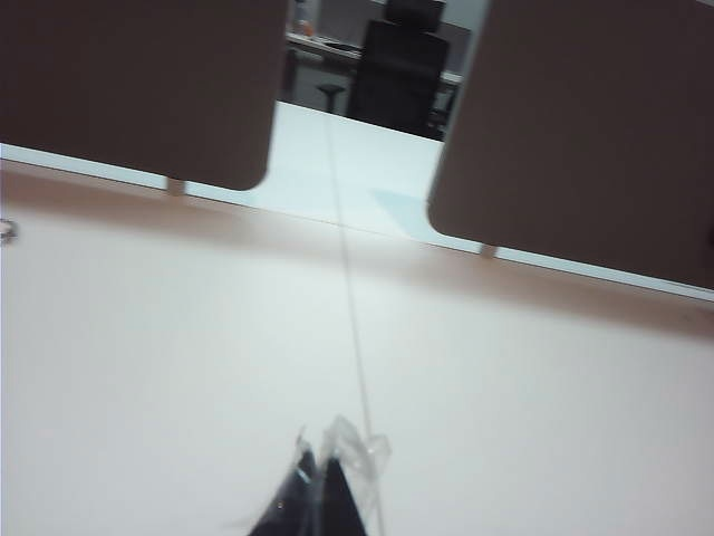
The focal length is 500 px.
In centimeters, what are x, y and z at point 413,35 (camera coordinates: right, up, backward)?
(24.4, 121.7, -264.5)

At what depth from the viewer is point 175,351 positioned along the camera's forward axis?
0.362 metres

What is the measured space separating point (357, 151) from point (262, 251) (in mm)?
529

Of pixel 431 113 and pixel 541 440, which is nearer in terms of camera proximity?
pixel 541 440

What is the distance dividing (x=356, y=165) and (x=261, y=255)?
43.5cm

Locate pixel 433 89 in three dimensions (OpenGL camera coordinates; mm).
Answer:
(359, 963, -2725)

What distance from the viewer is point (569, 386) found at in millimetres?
450

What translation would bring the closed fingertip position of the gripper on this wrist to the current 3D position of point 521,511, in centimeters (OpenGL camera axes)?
(10.4, -11.0, -21.7)

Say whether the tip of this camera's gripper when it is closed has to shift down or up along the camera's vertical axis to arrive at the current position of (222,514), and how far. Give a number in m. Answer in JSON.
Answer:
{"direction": "down", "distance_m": 0.088}

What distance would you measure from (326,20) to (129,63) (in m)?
3.585

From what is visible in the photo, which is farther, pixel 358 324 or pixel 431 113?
pixel 431 113

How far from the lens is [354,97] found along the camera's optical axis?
284.5 cm

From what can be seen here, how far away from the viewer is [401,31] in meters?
2.652

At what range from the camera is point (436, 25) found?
2604 millimetres

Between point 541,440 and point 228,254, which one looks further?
point 228,254

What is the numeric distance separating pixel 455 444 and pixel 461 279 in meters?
0.273

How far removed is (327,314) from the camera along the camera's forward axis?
0.454 meters

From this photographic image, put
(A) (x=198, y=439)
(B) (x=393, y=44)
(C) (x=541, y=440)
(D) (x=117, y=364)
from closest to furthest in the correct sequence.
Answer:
(A) (x=198, y=439) < (D) (x=117, y=364) < (C) (x=541, y=440) < (B) (x=393, y=44)

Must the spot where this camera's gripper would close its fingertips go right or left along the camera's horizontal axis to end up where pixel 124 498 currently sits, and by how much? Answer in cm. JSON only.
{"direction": "left", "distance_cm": 11.2}

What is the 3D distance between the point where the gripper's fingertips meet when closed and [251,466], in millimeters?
218

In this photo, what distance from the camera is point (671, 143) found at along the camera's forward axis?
24.12 inches

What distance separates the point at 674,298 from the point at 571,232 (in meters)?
0.197

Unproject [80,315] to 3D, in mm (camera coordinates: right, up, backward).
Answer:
(-207, -33, -370)

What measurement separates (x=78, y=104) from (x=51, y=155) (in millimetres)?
114

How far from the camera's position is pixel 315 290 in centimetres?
48.5

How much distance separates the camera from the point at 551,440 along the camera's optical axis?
1.243ft

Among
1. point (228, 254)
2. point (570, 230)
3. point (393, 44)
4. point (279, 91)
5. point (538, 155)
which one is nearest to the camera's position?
point (228, 254)
